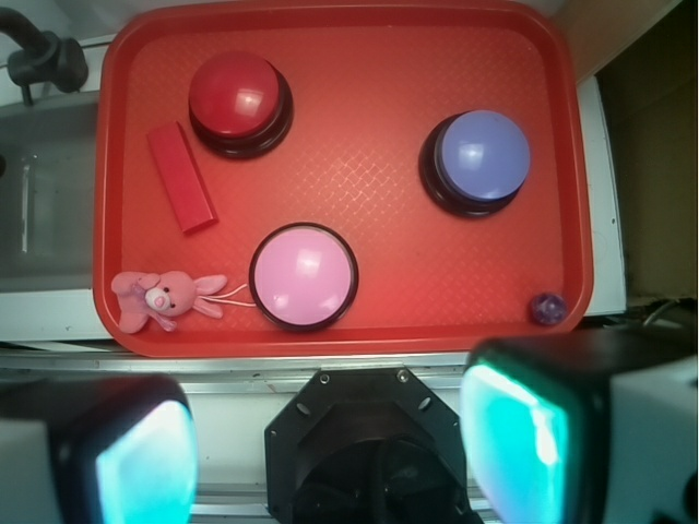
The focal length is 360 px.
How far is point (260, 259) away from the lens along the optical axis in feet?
0.864

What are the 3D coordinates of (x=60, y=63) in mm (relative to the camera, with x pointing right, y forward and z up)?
(-228, 276, 171)

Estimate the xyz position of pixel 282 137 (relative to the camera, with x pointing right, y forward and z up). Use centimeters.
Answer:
(-4.1, 29.7, 10.8)

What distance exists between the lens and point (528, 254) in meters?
0.297

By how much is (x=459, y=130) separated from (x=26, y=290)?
38.3cm

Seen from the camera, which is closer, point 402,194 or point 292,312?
point 292,312

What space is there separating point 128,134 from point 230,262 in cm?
14.5

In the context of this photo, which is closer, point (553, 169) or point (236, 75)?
point (236, 75)

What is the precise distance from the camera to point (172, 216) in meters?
0.297

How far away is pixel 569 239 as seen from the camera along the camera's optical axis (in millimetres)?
293

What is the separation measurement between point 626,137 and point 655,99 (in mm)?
40

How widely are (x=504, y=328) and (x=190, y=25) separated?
37.4 centimetres

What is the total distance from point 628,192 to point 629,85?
96 millimetres

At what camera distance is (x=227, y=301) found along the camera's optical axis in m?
0.291

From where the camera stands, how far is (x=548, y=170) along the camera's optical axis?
302 mm

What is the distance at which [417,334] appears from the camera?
11.24 inches

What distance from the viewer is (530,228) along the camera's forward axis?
0.298m

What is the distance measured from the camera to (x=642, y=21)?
217 millimetres

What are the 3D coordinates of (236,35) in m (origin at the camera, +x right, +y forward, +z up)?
(-0.084, 0.307, 0.205)

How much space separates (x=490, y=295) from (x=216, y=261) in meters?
0.228
